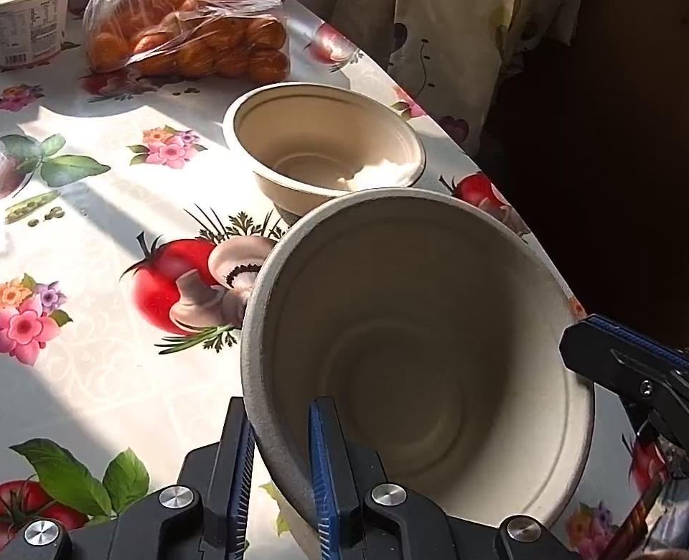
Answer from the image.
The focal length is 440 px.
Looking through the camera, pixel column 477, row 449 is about 16.5 cm away.
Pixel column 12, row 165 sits 24.6 cm from the camera.
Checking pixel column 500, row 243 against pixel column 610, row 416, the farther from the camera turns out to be pixel column 610, row 416.
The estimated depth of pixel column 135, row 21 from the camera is 32.6 cm.
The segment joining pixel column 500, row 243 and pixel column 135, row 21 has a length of 37.3 cm.
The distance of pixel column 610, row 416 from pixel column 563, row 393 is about 17.1 cm.
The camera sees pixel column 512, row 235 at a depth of 16.8 cm.
